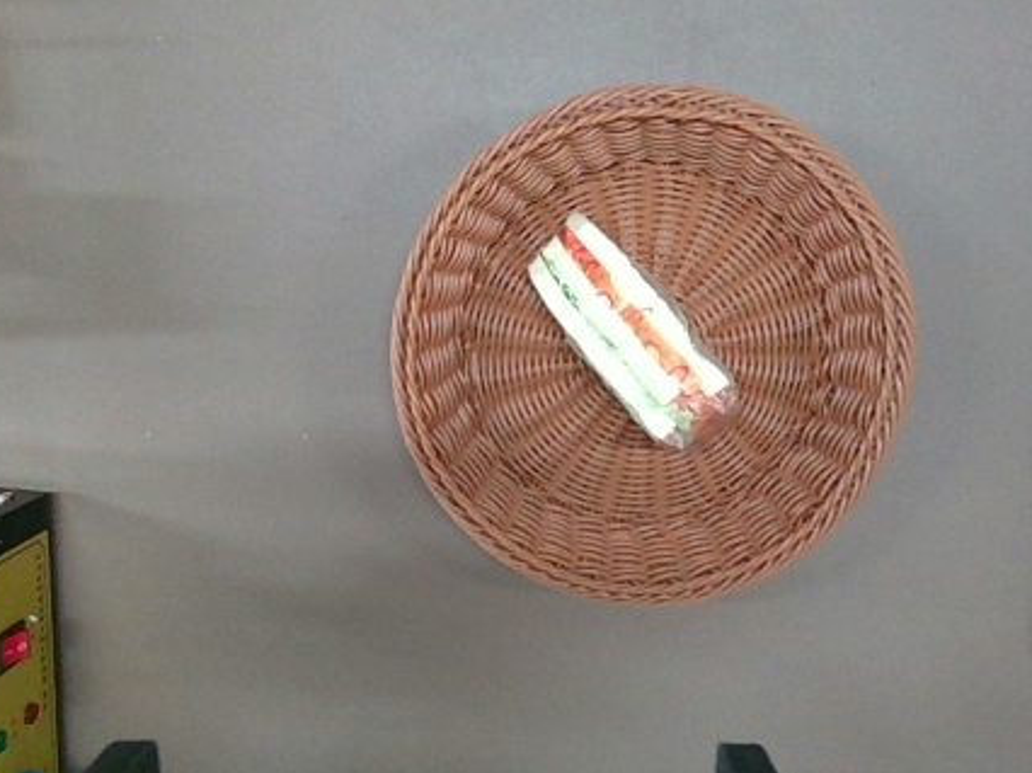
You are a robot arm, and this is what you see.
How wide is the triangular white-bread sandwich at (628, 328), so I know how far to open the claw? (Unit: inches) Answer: about 2.0 inches
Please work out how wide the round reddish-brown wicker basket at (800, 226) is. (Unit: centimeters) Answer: about 29.3 centimeters
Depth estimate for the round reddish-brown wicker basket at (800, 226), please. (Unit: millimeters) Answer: about 544 millimeters
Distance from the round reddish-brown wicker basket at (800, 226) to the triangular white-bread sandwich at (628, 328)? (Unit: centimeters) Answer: about 13.7 centimeters
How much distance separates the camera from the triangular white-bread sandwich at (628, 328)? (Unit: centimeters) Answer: about 48.8 centimeters
